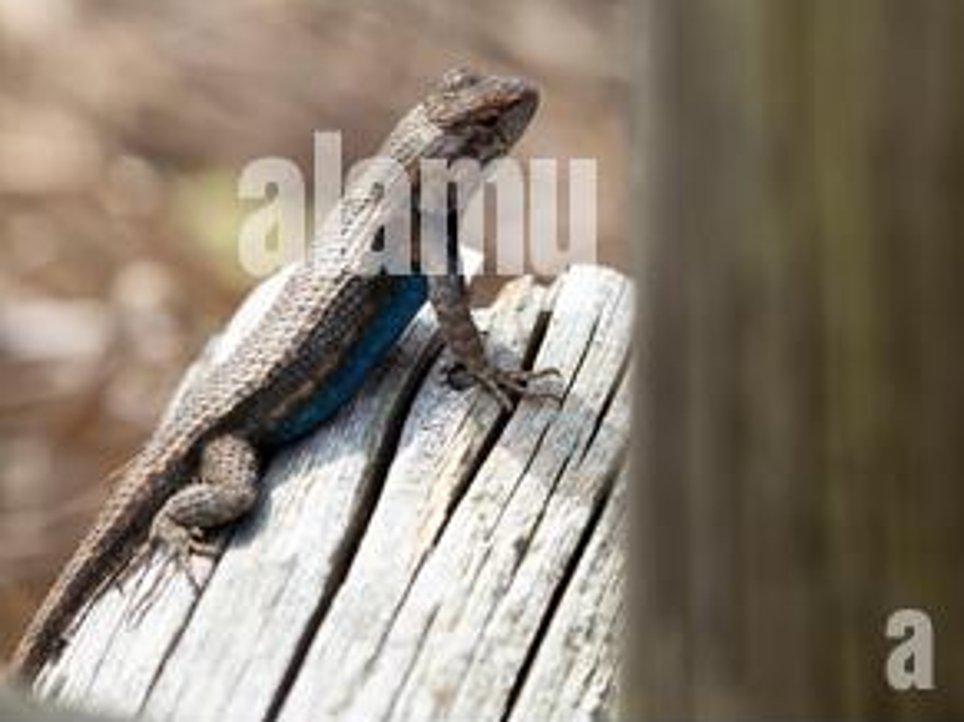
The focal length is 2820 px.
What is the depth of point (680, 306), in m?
0.178
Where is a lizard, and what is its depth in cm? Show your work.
Position in the image: (309, 346)
Edge pixels: (18, 677), (535, 87)
Apparent span = √((535 - 18)² + (677 - 87)²) = 784 px
Physical span ≈ 9.0 cm
Depth = focal length · physical span / apparent span = 2820 · 9.0 / 784 = 32.4 cm
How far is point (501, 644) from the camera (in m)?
0.246
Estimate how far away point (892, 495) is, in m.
0.176
